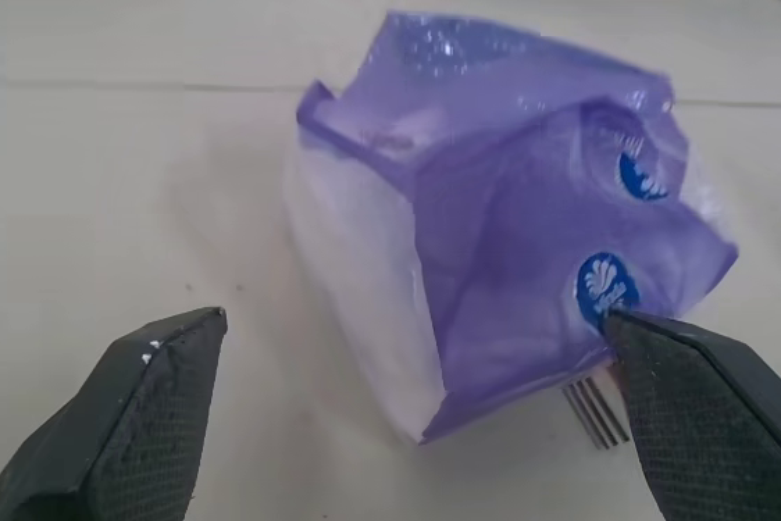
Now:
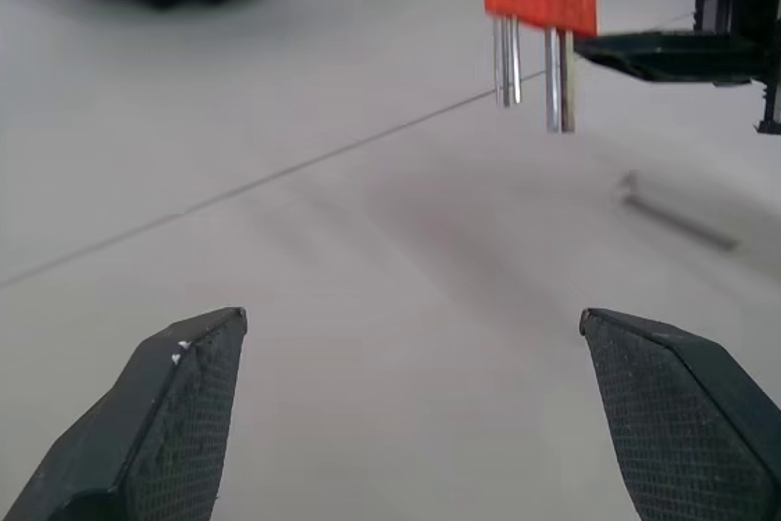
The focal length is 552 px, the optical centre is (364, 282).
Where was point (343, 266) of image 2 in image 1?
hidden
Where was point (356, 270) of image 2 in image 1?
hidden
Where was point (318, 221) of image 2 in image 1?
hidden
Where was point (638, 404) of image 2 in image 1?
on the gripper
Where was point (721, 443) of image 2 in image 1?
on the gripper
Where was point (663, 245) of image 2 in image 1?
out of view
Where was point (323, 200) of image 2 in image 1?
hidden
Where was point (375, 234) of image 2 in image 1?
hidden
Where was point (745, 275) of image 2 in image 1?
out of view
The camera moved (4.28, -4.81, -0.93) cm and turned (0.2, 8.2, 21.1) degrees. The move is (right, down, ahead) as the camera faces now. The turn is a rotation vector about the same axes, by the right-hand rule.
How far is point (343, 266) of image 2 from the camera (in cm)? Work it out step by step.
Same point in image 1: hidden, so can't triangulate
Depth ≈ 24.6 cm
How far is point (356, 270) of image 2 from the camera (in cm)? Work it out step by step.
Same point in image 1: hidden, so can't triangulate
Depth ≈ 24.6 cm
